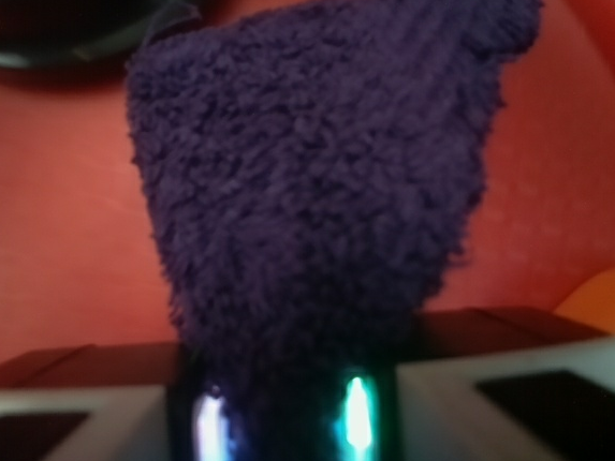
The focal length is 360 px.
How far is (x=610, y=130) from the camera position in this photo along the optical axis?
0.286ft

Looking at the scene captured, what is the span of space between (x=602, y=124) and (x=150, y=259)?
113mm

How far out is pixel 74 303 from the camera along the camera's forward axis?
0.221 feet

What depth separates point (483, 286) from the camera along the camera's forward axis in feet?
0.26

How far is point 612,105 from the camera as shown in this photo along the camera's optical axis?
88 millimetres

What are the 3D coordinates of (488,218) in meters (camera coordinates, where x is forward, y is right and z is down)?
(0.080, 0.040, -0.003)

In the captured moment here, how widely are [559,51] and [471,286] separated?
65mm

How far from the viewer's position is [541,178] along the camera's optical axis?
8.3 cm

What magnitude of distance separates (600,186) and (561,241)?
0.02 metres

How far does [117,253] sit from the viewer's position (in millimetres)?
69

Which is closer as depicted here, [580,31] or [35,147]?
[35,147]

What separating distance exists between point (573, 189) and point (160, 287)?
9.6 centimetres

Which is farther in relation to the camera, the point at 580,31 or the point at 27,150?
the point at 580,31

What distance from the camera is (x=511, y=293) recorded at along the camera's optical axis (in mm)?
79

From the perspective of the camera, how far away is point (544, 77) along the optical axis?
0.282 feet

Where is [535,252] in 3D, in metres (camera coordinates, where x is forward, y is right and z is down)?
(0.080, 0.051, 0.005)

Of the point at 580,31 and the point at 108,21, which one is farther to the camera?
the point at 580,31

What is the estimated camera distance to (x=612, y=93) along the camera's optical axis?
89mm

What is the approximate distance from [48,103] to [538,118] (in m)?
0.11

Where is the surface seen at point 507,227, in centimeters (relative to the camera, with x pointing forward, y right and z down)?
(8.0, 4.5, -0.1)

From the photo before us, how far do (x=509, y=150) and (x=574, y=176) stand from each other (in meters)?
0.02
